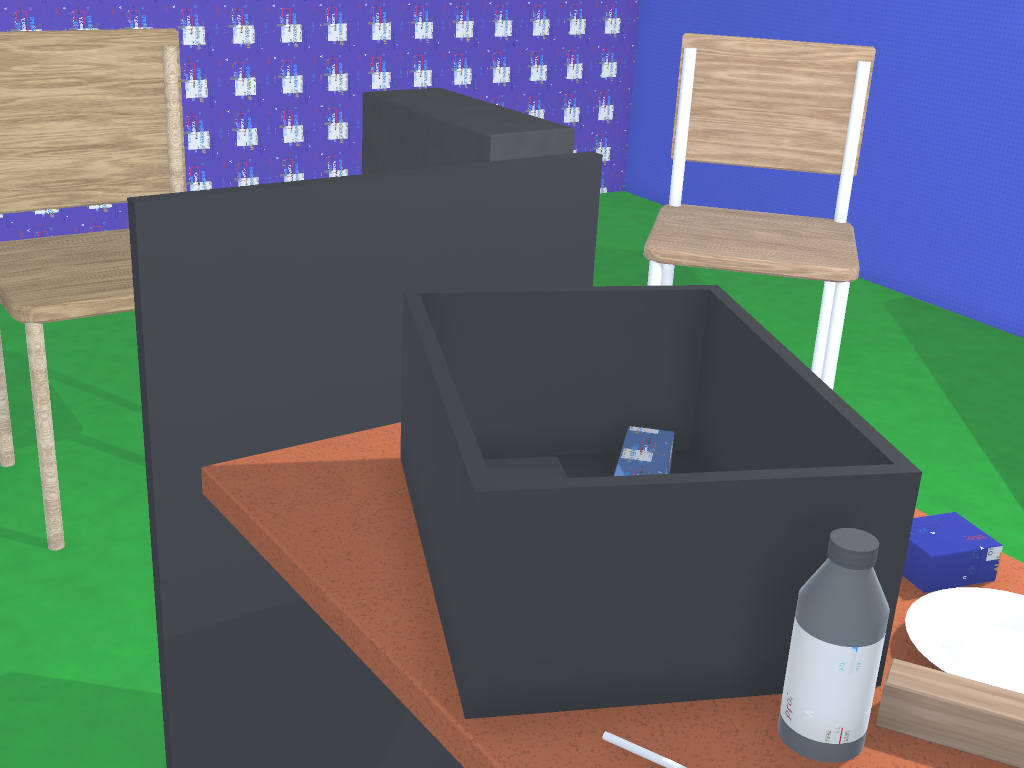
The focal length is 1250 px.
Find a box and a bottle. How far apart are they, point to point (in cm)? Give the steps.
Box: pixel (949, 553), depth ≈ 100.2 cm
Bottle: pixel (835, 652), depth ≈ 77.7 cm
Difference across the image ≈ 15.3 cm
Depth difference = 100.2 - 77.7 = 22.5 cm
Distance = √(difference across the image² + depth difference²) = √(15.3² + 22.5²) = 27.2 cm
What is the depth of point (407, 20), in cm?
424.9
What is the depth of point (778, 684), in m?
0.870
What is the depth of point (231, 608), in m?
1.363
